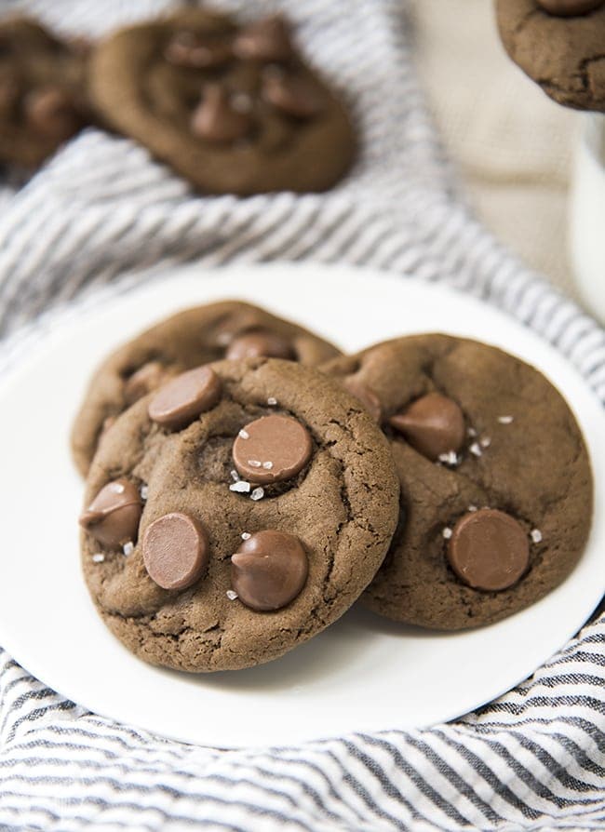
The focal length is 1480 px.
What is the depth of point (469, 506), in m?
0.319
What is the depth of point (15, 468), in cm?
35.3
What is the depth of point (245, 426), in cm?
31.5
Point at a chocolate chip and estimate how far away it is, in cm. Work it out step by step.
Location: (489, 550)
Edge pixels: (461, 517), (516, 583)
Apparent size = √((516 − 461)² + (583 − 517)²) = 86 px
Real size ≈ 1.8 cm
Depth = focal length × real size / apparent size = 1480 × 1.8 / 86 = 31.0 cm
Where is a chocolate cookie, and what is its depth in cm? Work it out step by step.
Location: (236, 515)
Edge pixels: (111, 626), (359, 406)
Apparent size = √((359 − 111)² + (626 − 406)²) = 332 px
Real size ≈ 6.9 cm
Depth = focal length × real size / apparent size = 1480 × 6.9 / 332 = 30.8 cm
